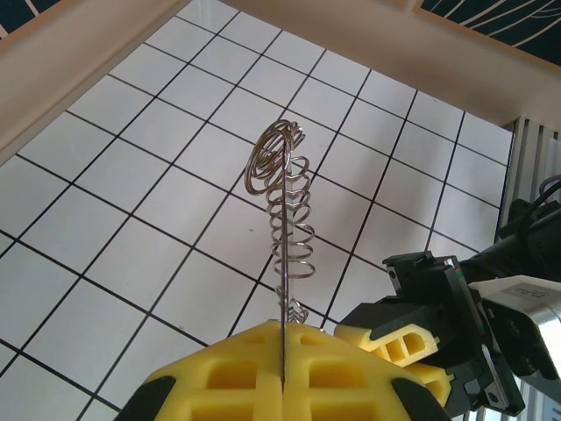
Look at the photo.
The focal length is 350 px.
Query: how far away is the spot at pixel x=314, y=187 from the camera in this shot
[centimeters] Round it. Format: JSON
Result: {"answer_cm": 54}
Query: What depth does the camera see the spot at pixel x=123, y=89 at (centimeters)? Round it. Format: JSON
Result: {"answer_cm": 58}
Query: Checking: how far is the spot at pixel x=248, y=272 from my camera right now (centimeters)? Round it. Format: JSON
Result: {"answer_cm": 47}
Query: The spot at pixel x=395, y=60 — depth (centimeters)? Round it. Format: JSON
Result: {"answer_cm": 71}
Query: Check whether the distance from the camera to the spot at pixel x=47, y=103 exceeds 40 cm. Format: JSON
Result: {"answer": true}
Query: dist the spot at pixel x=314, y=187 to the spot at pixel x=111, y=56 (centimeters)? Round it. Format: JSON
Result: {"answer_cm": 43}
